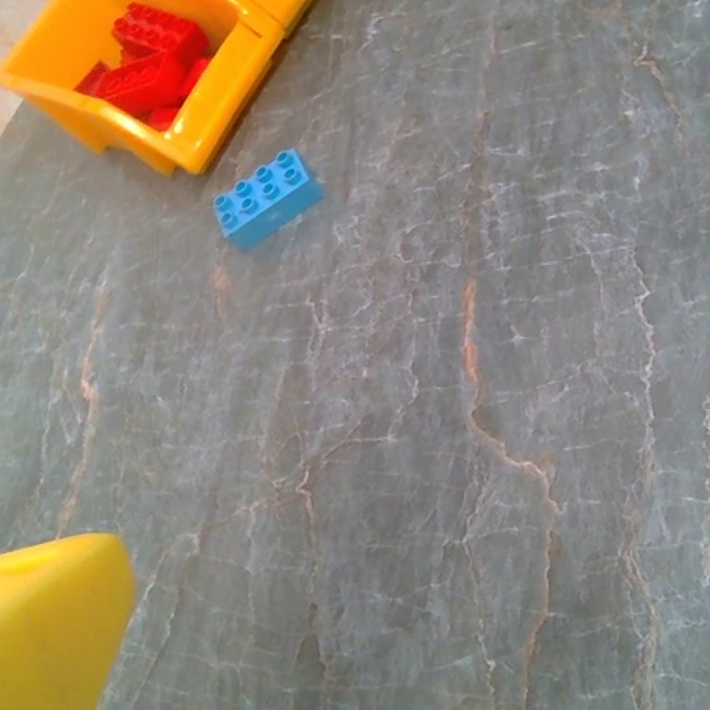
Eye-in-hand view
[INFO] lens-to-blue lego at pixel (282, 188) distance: 37.0 centimeters
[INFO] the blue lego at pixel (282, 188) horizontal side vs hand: left
